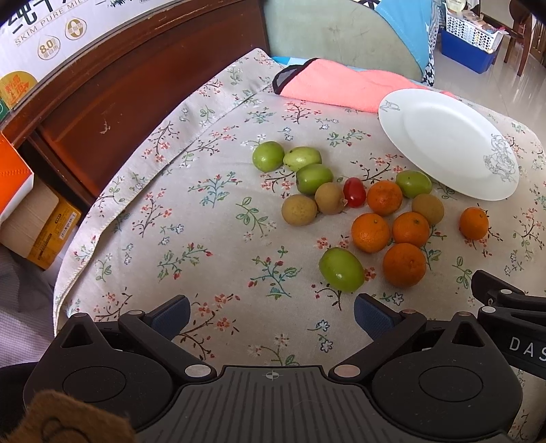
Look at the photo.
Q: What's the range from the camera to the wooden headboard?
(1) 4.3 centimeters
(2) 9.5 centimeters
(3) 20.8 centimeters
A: (3)
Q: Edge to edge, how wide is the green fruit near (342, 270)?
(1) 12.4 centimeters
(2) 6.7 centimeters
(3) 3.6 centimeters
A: (3)
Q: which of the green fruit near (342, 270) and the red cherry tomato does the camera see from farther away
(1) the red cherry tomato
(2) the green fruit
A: (1)
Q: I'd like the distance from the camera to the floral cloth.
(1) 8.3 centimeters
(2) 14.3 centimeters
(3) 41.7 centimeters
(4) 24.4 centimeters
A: (4)
